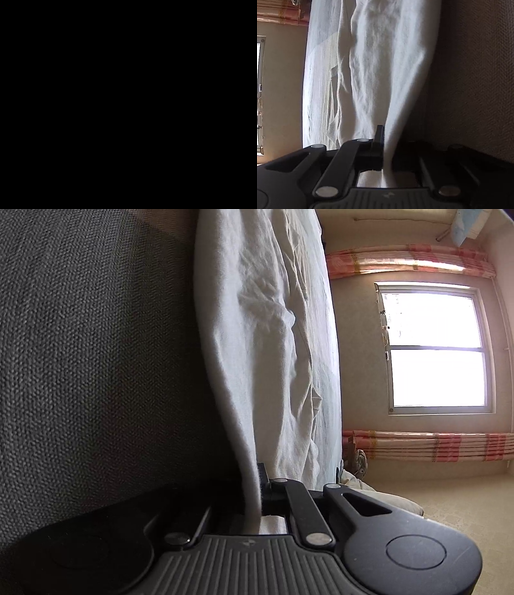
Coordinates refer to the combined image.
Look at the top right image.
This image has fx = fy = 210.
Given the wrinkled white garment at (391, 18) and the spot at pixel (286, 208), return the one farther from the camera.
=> The wrinkled white garment at (391, 18)
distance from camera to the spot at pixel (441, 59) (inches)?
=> Roughly 4.4 inches
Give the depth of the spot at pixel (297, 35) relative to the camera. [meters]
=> Roughly 2.137 meters
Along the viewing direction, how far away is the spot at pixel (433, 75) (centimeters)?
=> Roughly 11.9 centimeters
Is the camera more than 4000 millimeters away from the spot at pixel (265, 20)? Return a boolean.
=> False
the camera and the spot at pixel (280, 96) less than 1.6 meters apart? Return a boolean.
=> False
